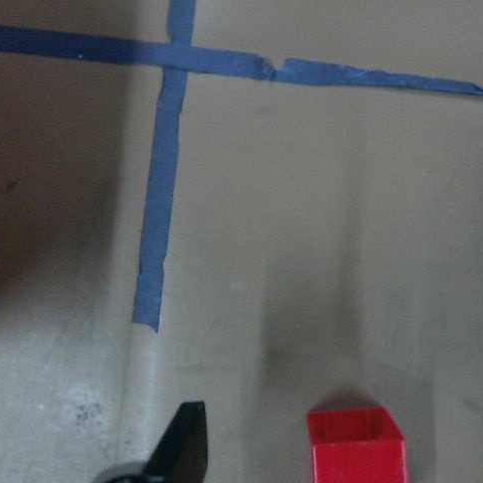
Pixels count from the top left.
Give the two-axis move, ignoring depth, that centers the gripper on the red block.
0.1 inches to the right, then 0.3 inches down
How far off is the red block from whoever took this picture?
6.0 inches
